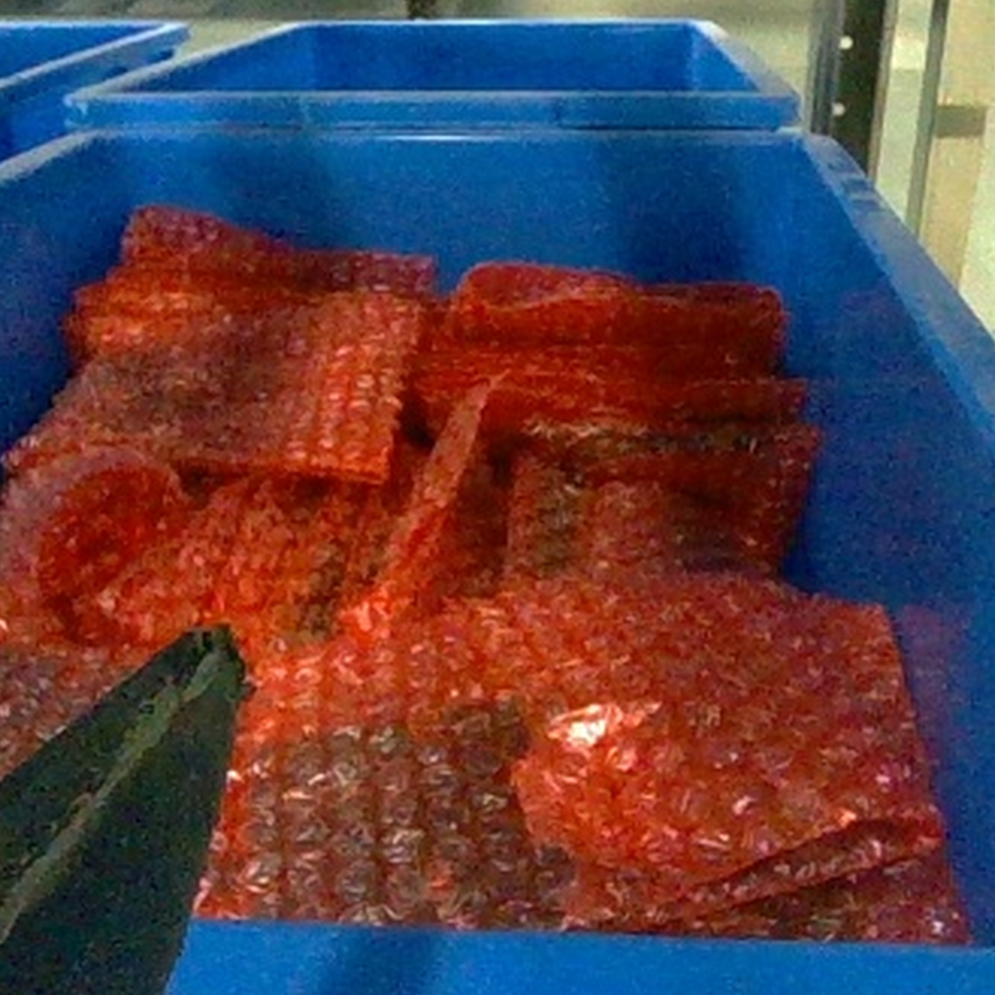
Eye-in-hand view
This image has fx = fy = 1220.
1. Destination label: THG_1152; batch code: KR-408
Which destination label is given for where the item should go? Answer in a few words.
THG_1152
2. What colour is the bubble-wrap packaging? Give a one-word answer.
Red
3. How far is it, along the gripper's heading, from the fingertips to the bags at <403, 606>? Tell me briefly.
The bags at <403, 606>: 7 in.
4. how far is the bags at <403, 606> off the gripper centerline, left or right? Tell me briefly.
Around 3 in left.
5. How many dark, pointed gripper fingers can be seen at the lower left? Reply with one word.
One
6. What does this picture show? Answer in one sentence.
A dark gripper finger reaches over a blue plastic bin filled with red bubble-wrap bags, with more blue bins behind it.
